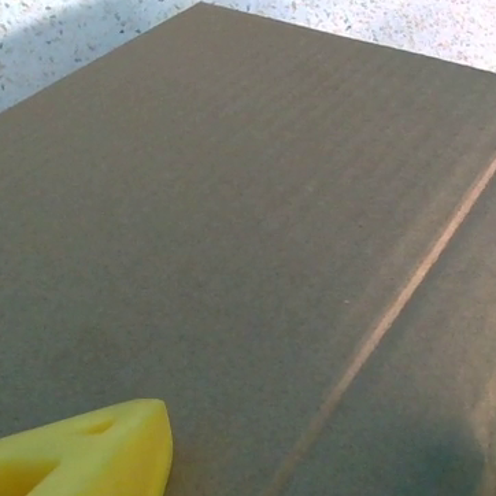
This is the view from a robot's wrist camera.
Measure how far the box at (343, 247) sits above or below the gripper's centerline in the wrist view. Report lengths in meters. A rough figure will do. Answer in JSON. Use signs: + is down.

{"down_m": -0.01}

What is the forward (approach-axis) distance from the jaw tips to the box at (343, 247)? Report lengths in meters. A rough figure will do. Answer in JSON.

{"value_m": 0.05}

